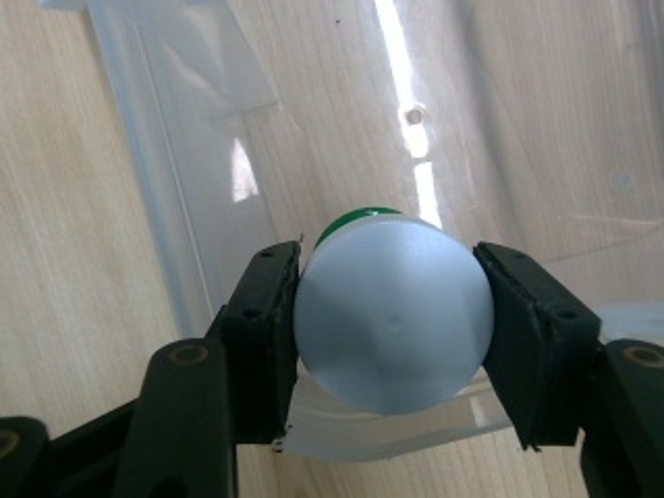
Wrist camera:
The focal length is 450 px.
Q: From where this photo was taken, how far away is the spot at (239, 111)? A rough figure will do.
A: 19 centimeters
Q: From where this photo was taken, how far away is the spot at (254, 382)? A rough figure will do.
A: 8 centimeters
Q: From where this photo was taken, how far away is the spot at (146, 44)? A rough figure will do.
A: 18 centimeters
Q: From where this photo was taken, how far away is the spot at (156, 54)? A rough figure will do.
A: 18 centimeters
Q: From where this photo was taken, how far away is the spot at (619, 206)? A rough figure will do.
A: 19 centimeters
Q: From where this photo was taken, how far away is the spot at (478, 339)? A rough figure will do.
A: 9 centimeters
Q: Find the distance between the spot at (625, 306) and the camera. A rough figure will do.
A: 19 centimeters
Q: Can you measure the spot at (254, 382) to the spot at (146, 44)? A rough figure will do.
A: 16 centimeters
